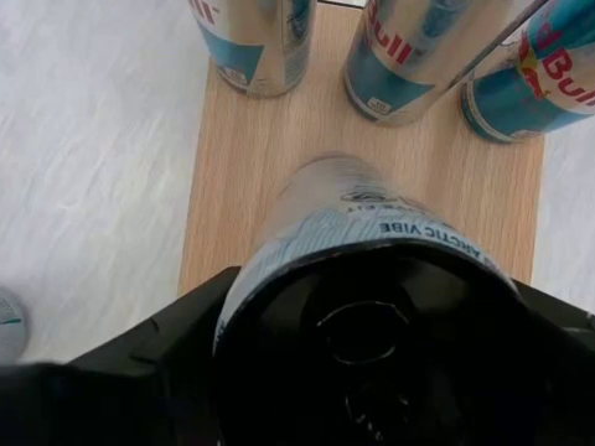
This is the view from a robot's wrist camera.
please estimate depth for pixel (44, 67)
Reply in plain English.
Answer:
Pixel (44, 67) has a depth from the camera of 26.5 centimeters.
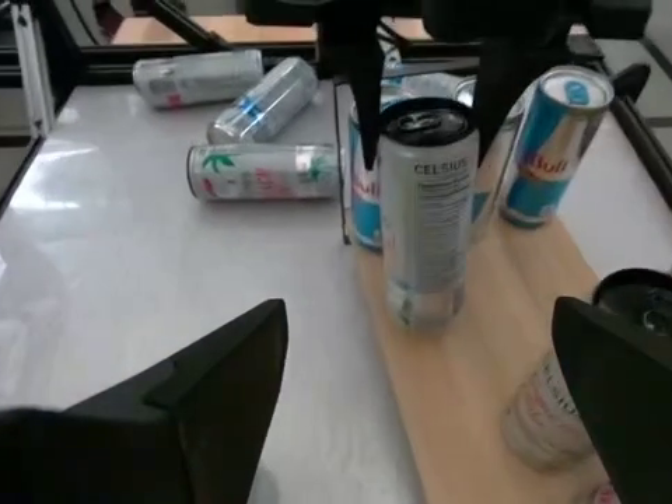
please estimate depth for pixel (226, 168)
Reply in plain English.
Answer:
Pixel (226, 168) has a depth from the camera of 46.2 centimeters.
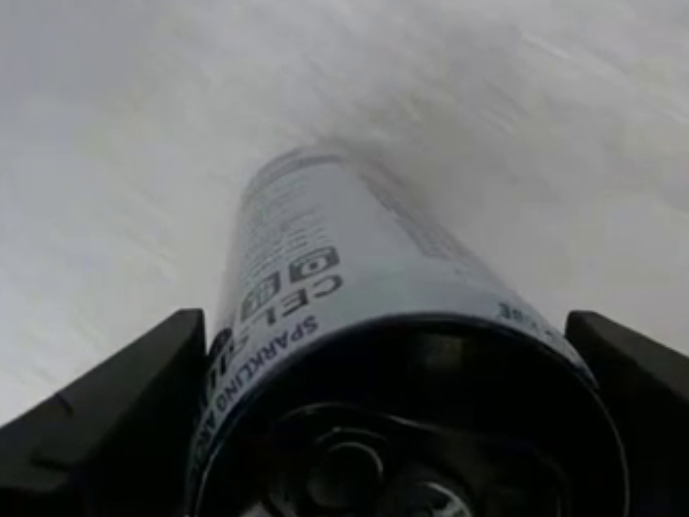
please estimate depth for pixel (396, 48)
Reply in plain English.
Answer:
Pixel (396, 48) has a depth from the camera of 21.8 centimeters.
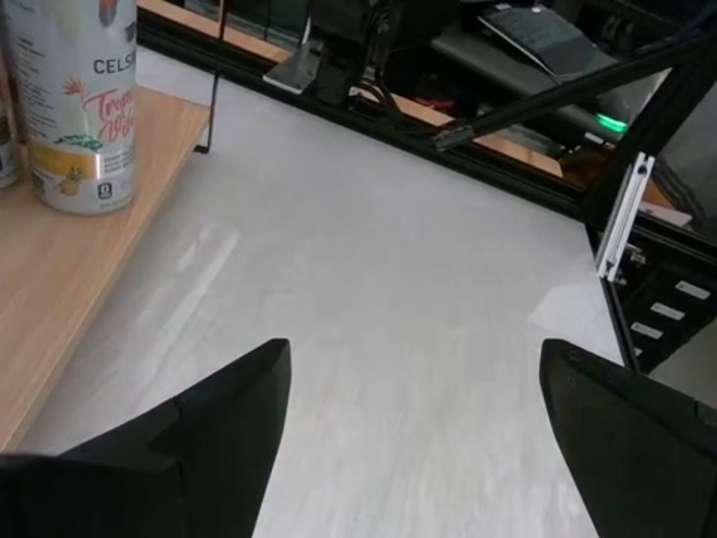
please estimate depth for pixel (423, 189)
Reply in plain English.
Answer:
Pixel (423, 189) has a depth from the camera of 54.0 centimeters.
